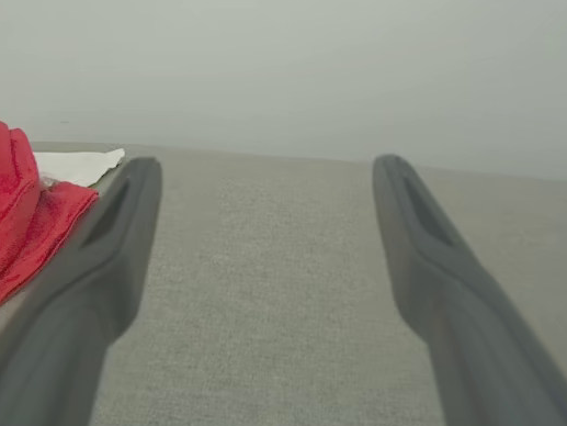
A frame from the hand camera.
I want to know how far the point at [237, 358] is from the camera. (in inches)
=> 11.7 inches
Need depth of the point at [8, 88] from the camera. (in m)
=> 0.726 meters
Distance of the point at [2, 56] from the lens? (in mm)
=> 703 millimeters
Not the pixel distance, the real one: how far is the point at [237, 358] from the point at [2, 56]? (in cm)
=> 61.3 centimeters
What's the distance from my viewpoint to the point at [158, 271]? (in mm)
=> 354 millimeters
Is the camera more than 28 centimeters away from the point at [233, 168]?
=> yes
